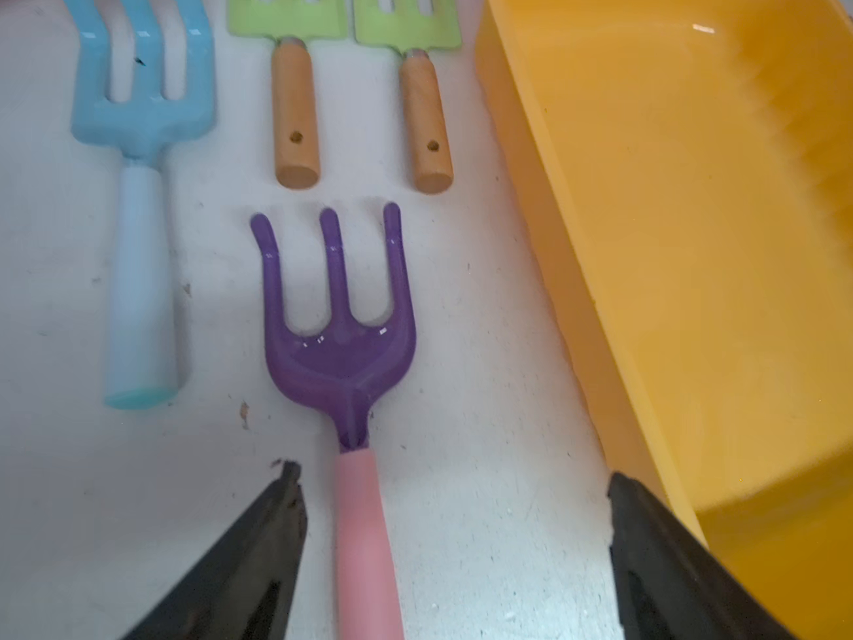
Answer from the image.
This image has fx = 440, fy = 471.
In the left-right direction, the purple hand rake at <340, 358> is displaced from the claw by 51 millimeters left.
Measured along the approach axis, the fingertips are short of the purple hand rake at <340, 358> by 100 millimeters.
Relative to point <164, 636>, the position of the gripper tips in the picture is higher.
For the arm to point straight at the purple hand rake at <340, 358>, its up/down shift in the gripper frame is 44 millimeters down.
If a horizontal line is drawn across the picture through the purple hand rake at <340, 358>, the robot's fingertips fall below it.
